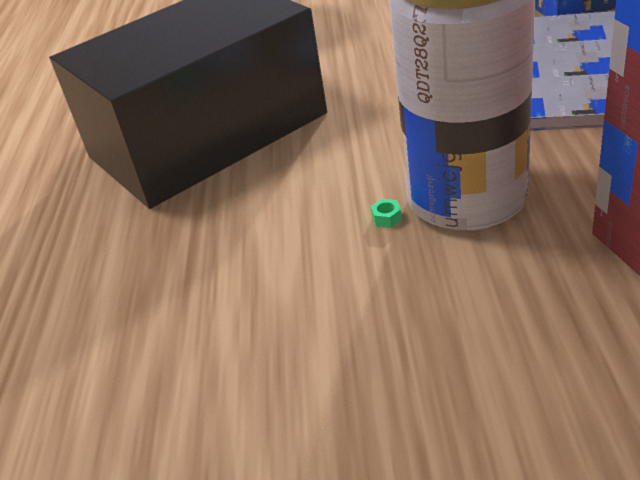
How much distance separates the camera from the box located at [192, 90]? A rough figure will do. 483 millimetres.
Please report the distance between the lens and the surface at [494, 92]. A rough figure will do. 380 millimetres.
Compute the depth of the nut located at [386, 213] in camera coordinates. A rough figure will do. 451 millimetres.
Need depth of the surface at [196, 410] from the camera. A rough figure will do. 370 millimetres.
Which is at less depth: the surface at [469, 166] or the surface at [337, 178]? The surface at [469, 166].
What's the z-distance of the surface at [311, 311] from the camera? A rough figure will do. 410 millimetres.
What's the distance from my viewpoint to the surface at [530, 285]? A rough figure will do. 402 millimetres.
